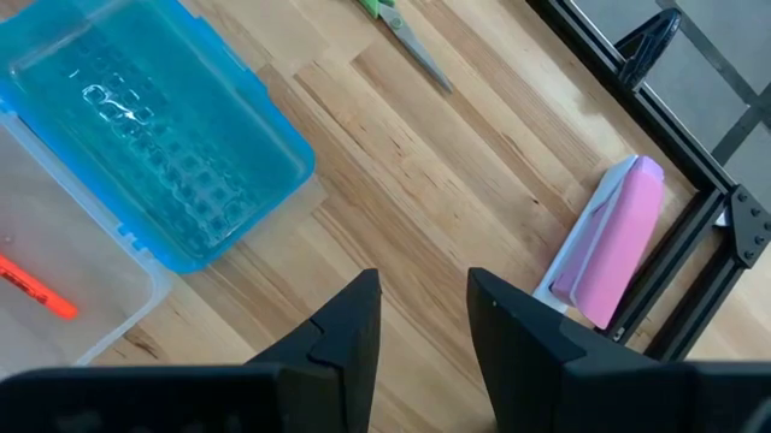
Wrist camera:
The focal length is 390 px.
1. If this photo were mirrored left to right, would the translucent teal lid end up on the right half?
yes
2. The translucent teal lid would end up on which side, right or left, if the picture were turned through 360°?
left
